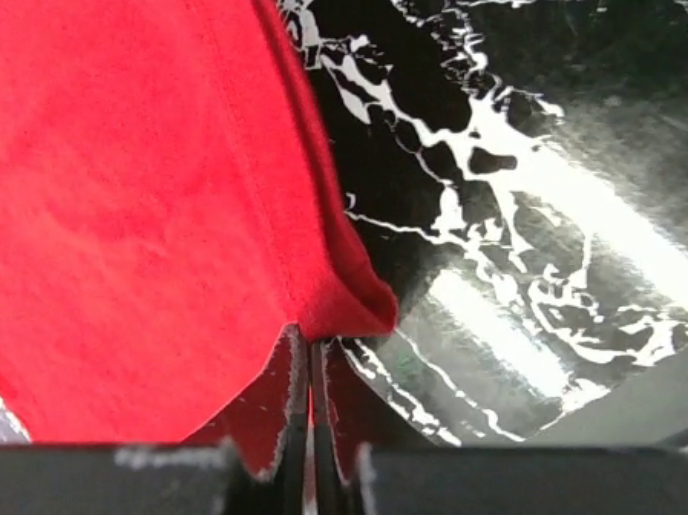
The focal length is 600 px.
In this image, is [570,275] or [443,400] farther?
[443,400]

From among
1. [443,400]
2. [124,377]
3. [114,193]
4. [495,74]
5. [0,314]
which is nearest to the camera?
[495,74]

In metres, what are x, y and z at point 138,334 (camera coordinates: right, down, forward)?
(-0.131, 0.049, 0.376)

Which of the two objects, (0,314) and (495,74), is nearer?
(495,74)

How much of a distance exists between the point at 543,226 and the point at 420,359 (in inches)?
3.58

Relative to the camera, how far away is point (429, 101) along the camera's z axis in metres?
0.21

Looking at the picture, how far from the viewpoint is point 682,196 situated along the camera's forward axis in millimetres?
181

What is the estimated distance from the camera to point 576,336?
22.3 centimetres

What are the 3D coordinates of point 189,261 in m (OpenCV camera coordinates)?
(-0.079, 0.002, 0.301)

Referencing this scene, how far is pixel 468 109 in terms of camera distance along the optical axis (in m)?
0.20

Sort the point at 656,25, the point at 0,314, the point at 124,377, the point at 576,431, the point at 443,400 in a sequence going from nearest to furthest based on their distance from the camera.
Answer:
the point at 656,25
the point at 576,431
the point at 443,400
the point at 124,377
the point at 0,314

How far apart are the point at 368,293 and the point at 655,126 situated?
96 millimetres

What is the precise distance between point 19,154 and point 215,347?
0.17 m

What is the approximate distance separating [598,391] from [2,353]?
0.54 meters

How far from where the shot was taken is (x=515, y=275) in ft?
0.73

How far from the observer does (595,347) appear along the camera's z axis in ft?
0.73

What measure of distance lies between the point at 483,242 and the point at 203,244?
0.440ft

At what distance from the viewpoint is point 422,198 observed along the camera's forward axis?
0.752 feet

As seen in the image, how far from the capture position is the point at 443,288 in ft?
0.81

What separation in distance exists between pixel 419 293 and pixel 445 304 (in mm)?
12

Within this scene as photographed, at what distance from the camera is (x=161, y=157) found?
273 mm

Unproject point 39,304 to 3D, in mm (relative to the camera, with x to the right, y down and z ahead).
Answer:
(-233, 36, 446)

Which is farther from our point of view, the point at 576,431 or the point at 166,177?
the point at 166,177
